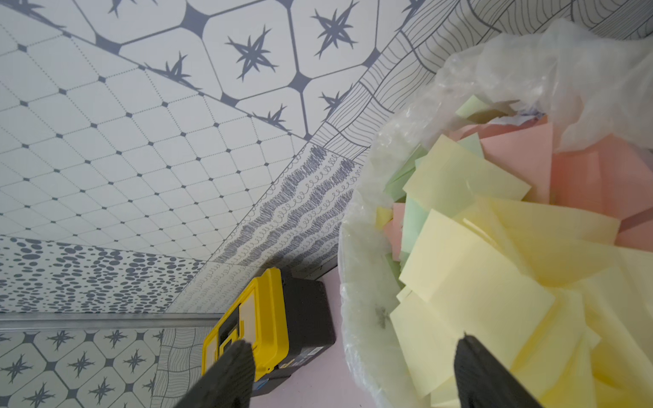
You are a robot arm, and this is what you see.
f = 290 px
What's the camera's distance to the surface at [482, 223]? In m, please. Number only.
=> 0.153
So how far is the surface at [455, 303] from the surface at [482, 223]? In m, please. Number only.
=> 0.044
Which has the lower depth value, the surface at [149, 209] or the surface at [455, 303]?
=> surface at [455, 303]
